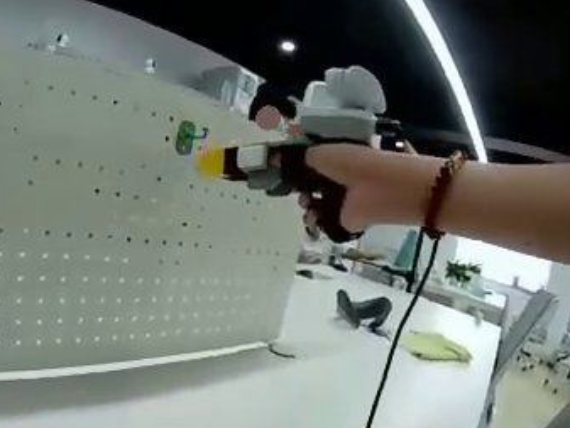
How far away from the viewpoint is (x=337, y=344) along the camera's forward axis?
2.499 ft

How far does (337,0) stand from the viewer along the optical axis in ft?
9.168

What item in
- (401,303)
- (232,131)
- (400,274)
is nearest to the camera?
(232,131)

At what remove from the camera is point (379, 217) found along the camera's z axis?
0.897 feet

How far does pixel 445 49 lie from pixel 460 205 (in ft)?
9.352

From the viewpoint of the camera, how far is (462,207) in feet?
0.771

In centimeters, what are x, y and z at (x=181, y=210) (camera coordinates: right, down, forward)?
(-13.2, -0.6, 44.8)

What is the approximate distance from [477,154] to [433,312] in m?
4.235

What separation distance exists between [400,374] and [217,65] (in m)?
3.484

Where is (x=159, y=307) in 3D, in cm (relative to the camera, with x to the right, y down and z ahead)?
(-16.4, 12.2, 44.1)

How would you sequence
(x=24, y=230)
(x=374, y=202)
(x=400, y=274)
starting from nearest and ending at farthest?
(x=374, y=202)
(x=24, y=230)
(x=400, y=274)

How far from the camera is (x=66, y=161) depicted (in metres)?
0.321

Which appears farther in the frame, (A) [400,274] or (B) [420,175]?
(A) [400,274]

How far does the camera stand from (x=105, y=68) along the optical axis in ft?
1.111

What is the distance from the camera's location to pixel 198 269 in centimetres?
48.4

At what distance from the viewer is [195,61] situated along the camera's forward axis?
323.3cm

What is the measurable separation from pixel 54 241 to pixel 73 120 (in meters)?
0.132

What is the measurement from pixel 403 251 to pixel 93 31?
9.335 feet

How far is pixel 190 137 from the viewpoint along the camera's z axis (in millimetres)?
441

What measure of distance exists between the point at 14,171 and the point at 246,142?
0.321m

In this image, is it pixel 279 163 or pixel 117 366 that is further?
pixel 117 366

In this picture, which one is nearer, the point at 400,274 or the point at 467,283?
the point at 400,274

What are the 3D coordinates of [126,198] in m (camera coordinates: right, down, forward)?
(-0.180, -0.021, 0.383)
